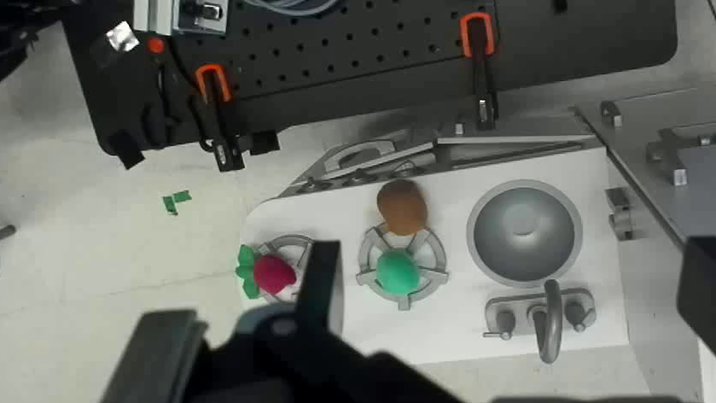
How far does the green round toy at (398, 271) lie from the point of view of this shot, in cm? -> Approx. 85.8 cm.
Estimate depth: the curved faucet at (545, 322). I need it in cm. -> Approx. 85.9 cm.
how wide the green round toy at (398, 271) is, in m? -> Approx. 0.058 m.
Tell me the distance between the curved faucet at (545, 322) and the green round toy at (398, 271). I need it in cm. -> Approx. 21.4 cm.
